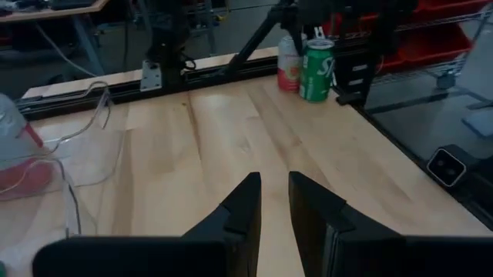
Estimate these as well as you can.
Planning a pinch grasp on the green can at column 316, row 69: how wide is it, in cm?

6.3

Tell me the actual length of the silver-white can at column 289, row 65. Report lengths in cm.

12.4

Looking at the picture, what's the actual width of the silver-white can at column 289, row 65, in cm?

4.9

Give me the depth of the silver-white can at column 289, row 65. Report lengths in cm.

53.7

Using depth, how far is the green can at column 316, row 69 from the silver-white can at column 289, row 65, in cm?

6.2

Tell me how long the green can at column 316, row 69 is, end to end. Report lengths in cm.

13.2

